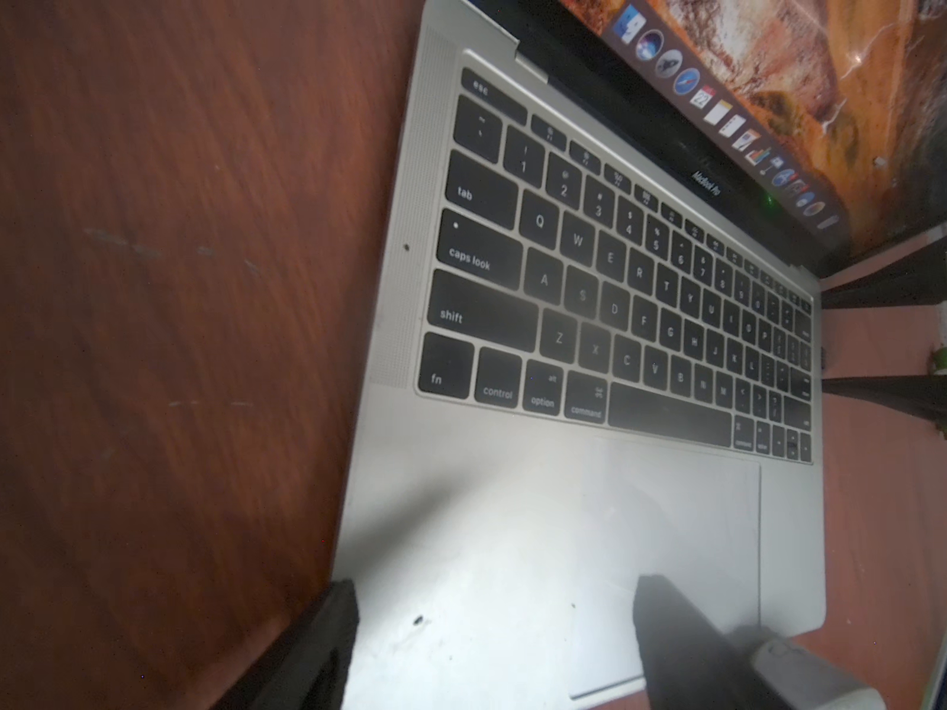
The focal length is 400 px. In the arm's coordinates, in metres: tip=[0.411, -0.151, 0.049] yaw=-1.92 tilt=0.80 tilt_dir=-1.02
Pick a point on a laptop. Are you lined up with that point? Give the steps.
Laptop: at (493, 523)
Where the gripper would land if lowered straight down: (450, 559)
Offset right in the image ≈ 0.015 m
Offset up in the image ≈ 0.008 m
Image right, in the arm's axes = (cos(yaw), sin(yaw)) = (cos(-1.92), sin(-1.92)) = (-0.342, -0.940)
Image up, in the arm's axes = (-sin(yaw), cos(yaw)) = (0.940, -0.342)
Move = offset right * image right + offset up * image up = 0.015 * (-0.342, -0.940) + 0.008 * (0.940, -0.342) = (0.002, -0.017) m
Goal = tip + move = (0.411, -0.151) + (0.002, -0.017) = (0.413, -0.168) m
Length of the move = sqrt(0.002^2 + (-0.017)^2) = 0.017 m
Lined up (within 0.02 m)? 0.017 < 0.02, so yes
